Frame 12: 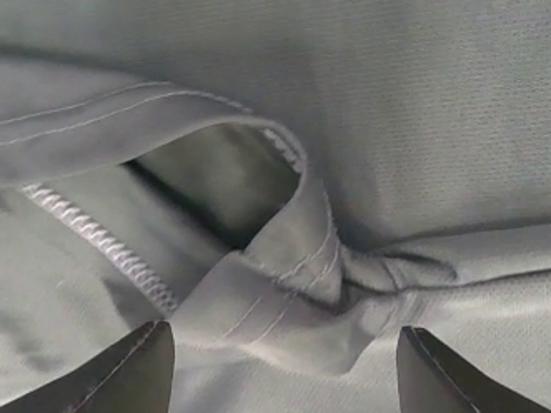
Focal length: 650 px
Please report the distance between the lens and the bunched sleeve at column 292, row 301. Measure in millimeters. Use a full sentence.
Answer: The z-distance from the camera to the bunched sleeve at column 292, row 301 is 163 mm.
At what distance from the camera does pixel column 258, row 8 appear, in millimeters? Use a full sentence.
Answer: The range from the camera to pixel column 258, row 8 is 156 mm.
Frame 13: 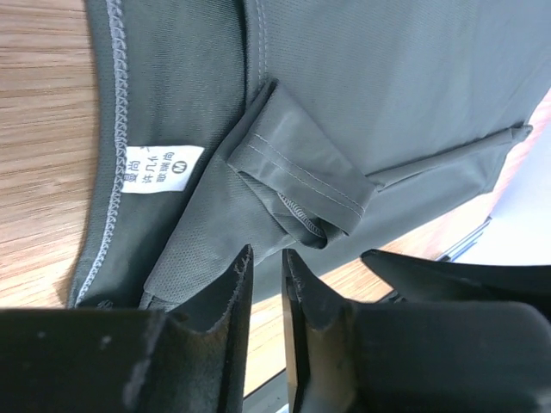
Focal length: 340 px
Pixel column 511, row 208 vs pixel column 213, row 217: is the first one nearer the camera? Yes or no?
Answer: no
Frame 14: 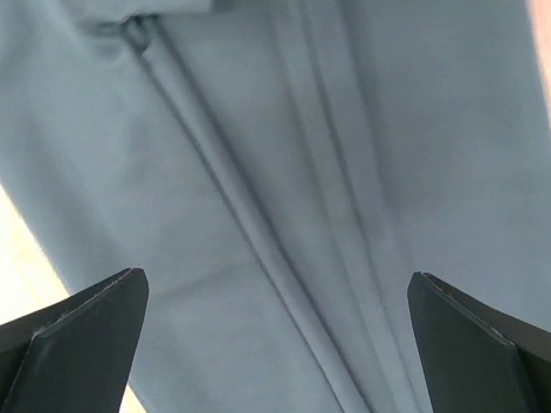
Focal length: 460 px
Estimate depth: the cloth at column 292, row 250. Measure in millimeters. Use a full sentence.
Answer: The cloth at column 292, row 250 has a depth from the camera of 218 mm.
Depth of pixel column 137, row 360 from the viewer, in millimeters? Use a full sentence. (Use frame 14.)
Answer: The z-distance from the camera to pixel column 137, row 360 is 235 mm.
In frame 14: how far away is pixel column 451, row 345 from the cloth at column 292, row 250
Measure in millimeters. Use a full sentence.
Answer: Going straight from the cloth at column 292, row 250 to pixel column 451, row 345 covers 114 mm.
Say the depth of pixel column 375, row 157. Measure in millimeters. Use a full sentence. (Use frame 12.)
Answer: From where the picture was taken, pixel column 375, row 157 is about 165 mm away.
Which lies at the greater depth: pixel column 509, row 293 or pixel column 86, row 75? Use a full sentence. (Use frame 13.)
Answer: Ranking pixel column 509, row 293 and pixel column 86, row 75 by depth, the farther comes out as pixel column 509, row 293.
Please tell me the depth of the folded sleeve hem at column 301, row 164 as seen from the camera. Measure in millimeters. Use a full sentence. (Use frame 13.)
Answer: The estimated depth of the folded sleeve hem at column 301, row 164 from the camera is 192 mm.
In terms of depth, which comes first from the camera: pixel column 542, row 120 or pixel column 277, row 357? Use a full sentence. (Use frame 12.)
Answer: From the camera's viewpoint, the closer of pixel column 542, row 120 and pixel column 277, row 357 is pixel column 542, row 120.
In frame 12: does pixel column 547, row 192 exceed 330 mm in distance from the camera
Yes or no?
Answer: no
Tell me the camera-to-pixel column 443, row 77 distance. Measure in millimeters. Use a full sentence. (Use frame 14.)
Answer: Relative to the camera, pixel column 443, row 77 sits at a depth of 193 mm.
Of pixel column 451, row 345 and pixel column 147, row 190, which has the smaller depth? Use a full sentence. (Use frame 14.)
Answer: Looking at pixel column 451, row 345 and pixel column 147, row 190, the camera sits closer to pixel column 451, row 345.
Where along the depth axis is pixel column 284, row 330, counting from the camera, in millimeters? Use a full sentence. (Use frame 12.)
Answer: Measured from the camera, pixel column 284, row 330 is 165 mm away.
